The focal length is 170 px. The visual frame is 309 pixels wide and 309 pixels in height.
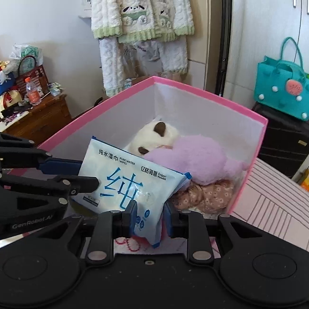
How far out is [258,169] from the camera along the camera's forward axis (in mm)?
287

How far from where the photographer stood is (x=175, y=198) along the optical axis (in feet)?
0.669

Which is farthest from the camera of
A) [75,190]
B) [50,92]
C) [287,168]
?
[50,92]

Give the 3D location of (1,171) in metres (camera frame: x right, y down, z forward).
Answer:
(-0.112, 0.010, 0.093)

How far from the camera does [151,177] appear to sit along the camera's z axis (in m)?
0.156

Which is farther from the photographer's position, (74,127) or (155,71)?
(155,71)

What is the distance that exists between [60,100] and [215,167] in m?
0.976

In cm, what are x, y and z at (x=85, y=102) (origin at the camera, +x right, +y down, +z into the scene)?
(-59.4, -45.5, 141.0)

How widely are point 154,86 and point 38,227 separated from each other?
282mm

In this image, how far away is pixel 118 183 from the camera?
6.45 inches

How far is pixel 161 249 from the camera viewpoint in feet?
0.651

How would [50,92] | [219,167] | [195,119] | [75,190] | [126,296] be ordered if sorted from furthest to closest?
[50,92]
[195,119]
[219,167]
[75,190]
[126,296]

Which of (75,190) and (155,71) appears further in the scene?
(155,71)

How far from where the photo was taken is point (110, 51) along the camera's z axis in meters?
0.754

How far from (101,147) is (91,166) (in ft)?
0.073

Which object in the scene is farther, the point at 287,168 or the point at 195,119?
the point at 287,168

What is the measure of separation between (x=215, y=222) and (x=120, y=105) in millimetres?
224

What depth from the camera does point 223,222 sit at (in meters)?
0.082

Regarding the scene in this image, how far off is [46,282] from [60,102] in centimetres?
105.0

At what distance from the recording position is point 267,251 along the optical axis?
0.166ft

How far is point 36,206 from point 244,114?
264 millimetres

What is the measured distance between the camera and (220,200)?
0.196 meters

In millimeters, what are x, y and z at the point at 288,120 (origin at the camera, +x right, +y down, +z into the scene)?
(608, -165, 623)
